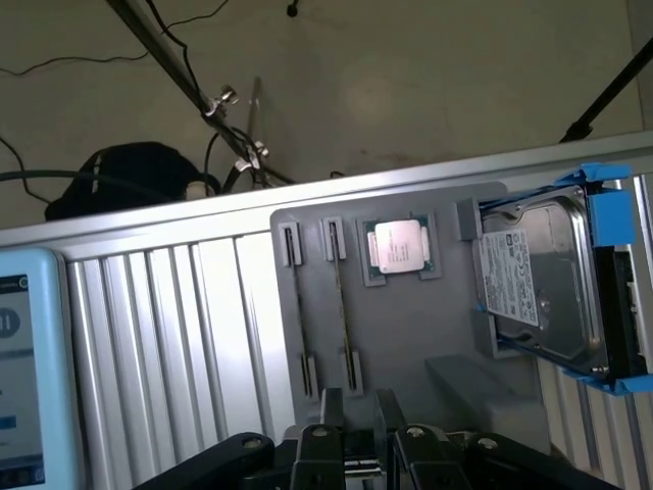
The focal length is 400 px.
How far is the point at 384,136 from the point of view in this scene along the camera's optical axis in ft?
3.995

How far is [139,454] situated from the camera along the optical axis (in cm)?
34.3

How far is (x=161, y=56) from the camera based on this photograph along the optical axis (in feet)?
1.242

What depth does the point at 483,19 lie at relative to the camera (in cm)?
124.3

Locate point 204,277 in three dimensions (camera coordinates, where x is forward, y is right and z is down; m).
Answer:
(0.351, -0.106, 0.024)

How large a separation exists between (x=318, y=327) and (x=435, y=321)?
0.100 m

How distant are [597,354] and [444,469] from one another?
0.542 ft

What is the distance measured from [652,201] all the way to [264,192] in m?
0.348

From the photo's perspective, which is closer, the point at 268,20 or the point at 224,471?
the point at 224,471

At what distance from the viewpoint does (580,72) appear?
4.047 ft

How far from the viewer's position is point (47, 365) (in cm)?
31.3

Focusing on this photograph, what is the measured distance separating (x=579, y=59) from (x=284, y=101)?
927 mm

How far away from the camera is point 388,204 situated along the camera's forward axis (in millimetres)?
344

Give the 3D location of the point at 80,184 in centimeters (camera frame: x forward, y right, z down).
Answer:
(95.3, -58.8, -15.7)

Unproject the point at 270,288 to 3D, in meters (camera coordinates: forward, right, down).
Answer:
(0.351, -0.048, 0.034)

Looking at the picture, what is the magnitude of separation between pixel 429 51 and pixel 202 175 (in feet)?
2.584

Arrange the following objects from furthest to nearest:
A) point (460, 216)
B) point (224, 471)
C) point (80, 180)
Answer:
point (80, 180) → point (460, 216) → point (224, 471)

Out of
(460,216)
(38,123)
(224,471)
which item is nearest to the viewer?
(224,471)

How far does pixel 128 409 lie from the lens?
0.344 metres

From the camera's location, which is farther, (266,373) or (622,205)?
(266,373)

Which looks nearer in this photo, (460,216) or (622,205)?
(622,205)

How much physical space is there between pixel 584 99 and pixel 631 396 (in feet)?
3.879

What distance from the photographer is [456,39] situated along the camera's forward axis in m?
1.238
